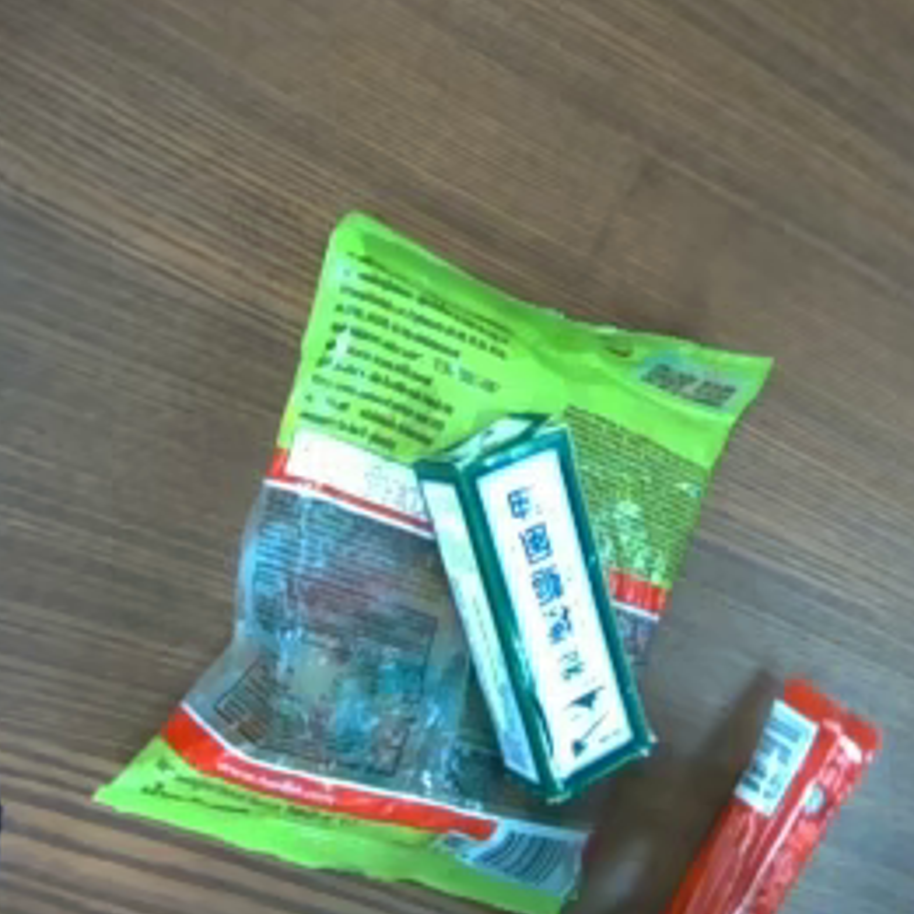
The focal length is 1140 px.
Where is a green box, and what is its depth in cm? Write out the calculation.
Pixel: (502, 488)
Edges: (486, 432), (589, 781)
Size in the image = √((589 - 486)² + (781 - 432)²) = 364 px
Physical size ≈ 9.6 cm
Depth = focal length · physical size / size in the image = 1140 · 9.6 / 364 = 30.1 cm
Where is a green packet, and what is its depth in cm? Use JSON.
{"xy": [323, 758], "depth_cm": 28.2}
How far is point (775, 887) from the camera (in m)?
0.35
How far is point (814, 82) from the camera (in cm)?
38.6
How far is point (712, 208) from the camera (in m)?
0.37
